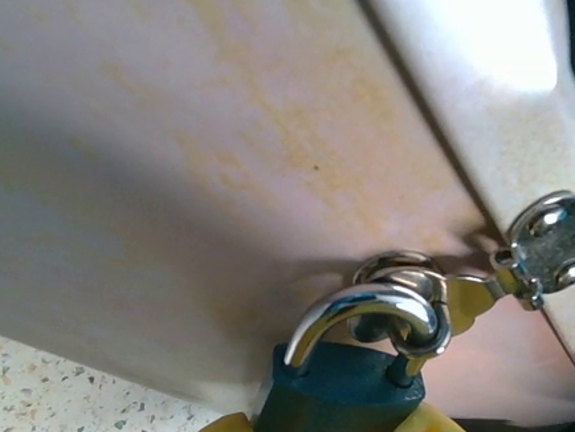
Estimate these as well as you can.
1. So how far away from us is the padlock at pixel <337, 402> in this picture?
7.2 cm.
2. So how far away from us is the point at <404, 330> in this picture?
7.0 cm.
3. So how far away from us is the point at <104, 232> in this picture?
7.5 cm.
